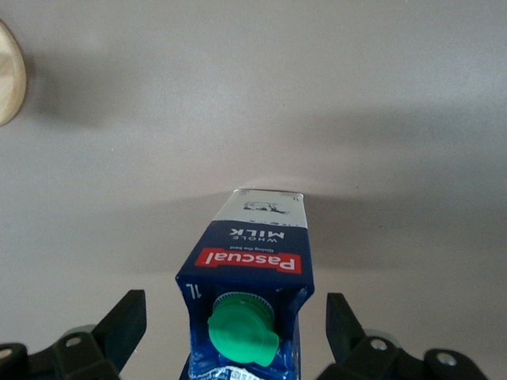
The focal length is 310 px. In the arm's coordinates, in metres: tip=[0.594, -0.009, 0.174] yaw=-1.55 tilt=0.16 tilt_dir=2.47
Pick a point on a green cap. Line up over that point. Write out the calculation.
Green cap: at (240, 324)
Where the gripper would land: (236, 309)
Offset right in the image: about 0.005 m
Offset up in the image: about 0.004 m
Image right, in the arm's axes = (cos(yaw), sin(yaw)) = (cos(-1.55), sin(-1.55)) = (0.021, -1.000)
Image up, in the arm's axes = (-sin(yaw), cos(yaw)) = (1.000, 0.021)
Move = offset right * image right + offset up * image up = 0.005 * (0.021, -1.000) + 0.004 * (1.000, 0.021) = (0.004, -0.005) m
Target = tip + move = (0.594, -0.009) + (0.004, -0.005) = (0.598, -0.014) m
Distance to move = sqrt(0.004^2 + (-0.005)^2) = 0.006 m
Lined up before the move (within 0.02 m)? 0.006 < 0.02, so yes
